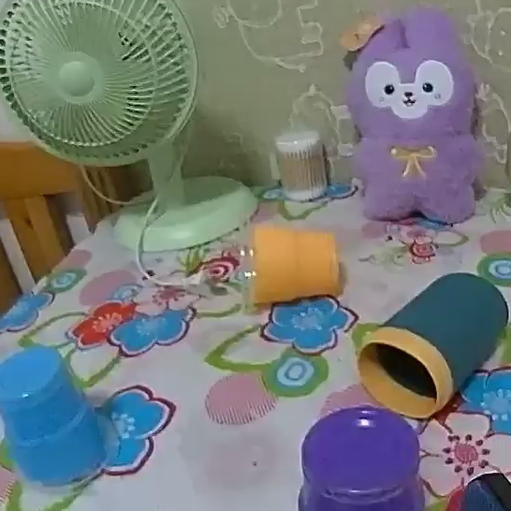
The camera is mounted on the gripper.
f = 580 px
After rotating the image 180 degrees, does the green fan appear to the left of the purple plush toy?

No

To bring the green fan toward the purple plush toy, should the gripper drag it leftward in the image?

No

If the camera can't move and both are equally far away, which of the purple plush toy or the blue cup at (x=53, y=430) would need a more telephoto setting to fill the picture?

The blue cup

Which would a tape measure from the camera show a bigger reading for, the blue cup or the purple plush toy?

The purple plush toy

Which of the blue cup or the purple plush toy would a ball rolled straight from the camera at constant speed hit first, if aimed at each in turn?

The blue cup

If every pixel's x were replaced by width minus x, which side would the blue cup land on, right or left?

Right

